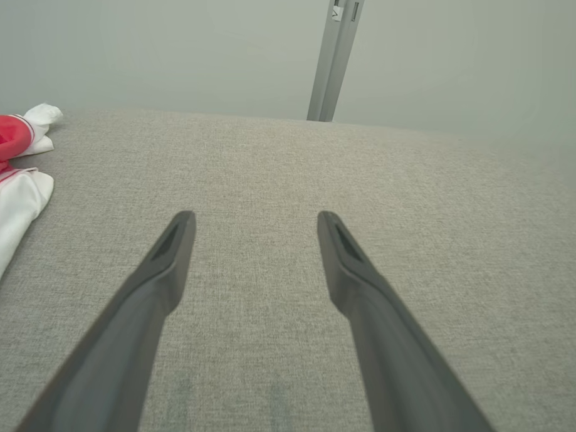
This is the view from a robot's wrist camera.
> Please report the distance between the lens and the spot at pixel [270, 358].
~16.8 centimetres
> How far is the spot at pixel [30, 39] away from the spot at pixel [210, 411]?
~78.1 centimetres
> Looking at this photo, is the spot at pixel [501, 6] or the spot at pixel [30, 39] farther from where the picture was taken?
the spot at pixel [501, 6]
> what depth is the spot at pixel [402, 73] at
~73.0 centimetres
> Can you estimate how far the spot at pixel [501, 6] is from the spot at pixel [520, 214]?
~60.8 centimetres
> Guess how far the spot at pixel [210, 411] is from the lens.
~14.6 centimetres
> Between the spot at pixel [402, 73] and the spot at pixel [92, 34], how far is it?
~68.5 centimetres
